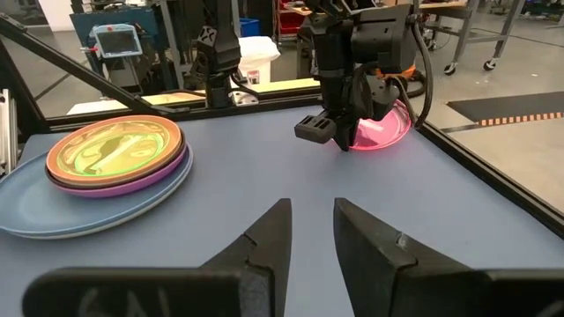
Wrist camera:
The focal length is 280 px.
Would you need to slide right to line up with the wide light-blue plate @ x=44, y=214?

no

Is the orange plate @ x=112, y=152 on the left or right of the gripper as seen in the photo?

Left, as far as I can tell.

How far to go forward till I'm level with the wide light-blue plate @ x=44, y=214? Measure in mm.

The wide light-blue plate @ x=44, y=214: 214 millimeters.

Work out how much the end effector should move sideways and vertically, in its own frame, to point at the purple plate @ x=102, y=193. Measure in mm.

To center the purple plate @ x=102, y=193 on the tool axis, the gripper moves 245 millimeters to the left and 113 millimeters down.

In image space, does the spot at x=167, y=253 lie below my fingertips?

Yes.

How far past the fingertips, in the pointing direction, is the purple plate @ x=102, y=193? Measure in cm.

Roughly 22.9 centimeters ahead of the tips.

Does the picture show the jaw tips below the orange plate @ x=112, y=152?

Yes.

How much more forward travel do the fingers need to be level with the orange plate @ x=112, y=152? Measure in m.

0.306 meters forward.

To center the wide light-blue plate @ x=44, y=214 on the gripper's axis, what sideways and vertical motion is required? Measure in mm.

Go 317 millimeters to the left and 136 millimeters down.

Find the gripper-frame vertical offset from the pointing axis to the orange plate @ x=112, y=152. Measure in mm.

The up/down move of the end effector in its own frame that lines it up with the orange plate @ x=112, y=152 is 84 millimeters down.

